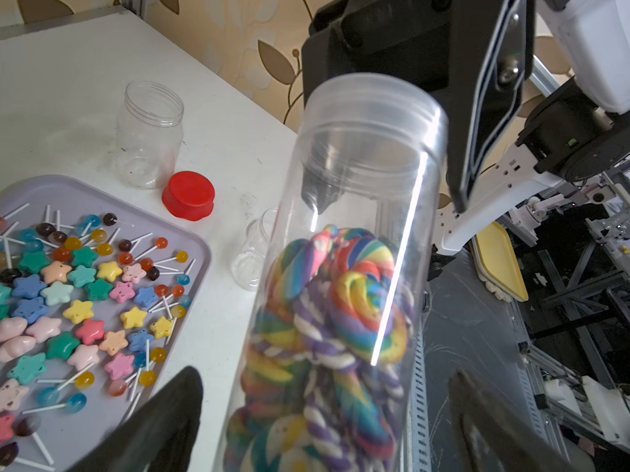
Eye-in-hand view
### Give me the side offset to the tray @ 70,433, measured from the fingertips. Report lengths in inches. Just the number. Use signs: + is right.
-9.0

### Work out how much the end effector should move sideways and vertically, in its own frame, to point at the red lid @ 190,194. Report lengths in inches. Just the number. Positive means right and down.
[-8.0, 2.2]

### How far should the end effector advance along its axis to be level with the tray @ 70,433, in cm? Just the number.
7.6

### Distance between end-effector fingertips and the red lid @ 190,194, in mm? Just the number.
384

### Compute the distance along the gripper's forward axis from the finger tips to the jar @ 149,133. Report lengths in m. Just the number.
0.284

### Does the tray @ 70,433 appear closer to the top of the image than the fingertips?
No.

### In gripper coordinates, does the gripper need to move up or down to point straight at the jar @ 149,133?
up

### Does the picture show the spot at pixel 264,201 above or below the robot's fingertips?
Above.

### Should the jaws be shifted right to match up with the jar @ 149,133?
No.

